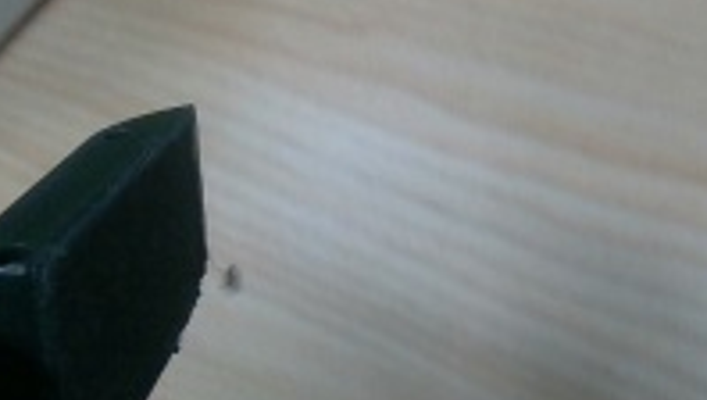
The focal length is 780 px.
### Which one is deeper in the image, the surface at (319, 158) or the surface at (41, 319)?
surface at (319, 158)

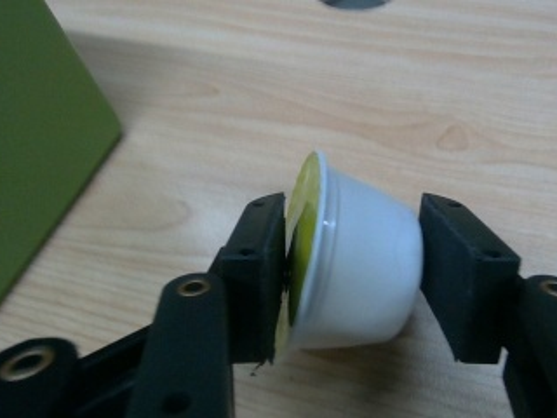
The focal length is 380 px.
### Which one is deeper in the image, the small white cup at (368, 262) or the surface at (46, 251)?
surface at (46, 251)

